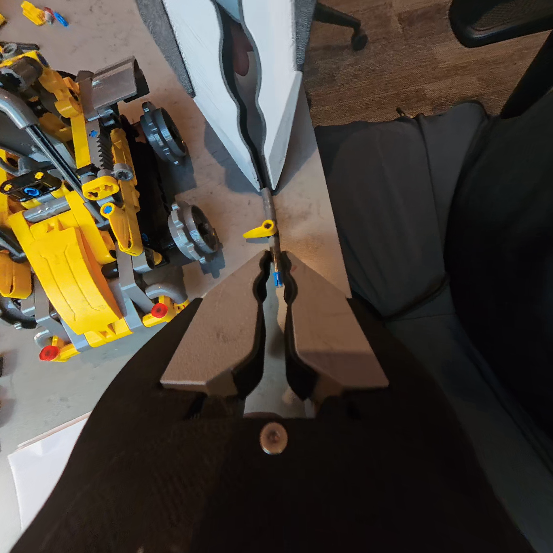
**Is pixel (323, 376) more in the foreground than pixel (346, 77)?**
yes

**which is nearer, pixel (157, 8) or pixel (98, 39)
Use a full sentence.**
Comparing how far pixel (157, 8) and pixel (98, 39) are from the camera, the nearer is pixel (157, 8).

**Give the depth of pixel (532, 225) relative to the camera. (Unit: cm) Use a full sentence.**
Along the camera's viewing axis, pixel (532, 225) is 16.2 centimeters out.

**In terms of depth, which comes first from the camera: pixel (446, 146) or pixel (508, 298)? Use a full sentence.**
Between pixel (446, 146) and pixel (508, 298), the one closer to the camera is pixel (508, 298).

